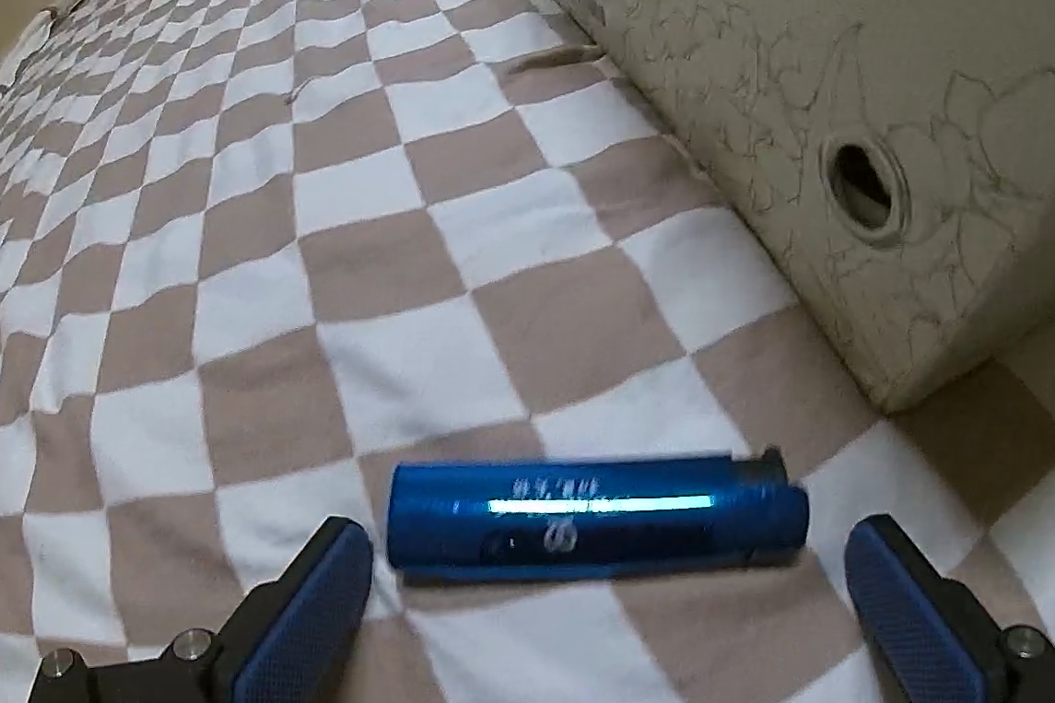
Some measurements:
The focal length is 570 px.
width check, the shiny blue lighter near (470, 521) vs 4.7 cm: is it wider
Nope

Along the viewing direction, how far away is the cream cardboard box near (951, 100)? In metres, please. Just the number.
0.067

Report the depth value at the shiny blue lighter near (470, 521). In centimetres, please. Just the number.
9.7

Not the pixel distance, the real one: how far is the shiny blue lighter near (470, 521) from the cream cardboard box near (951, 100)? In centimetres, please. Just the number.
10.7

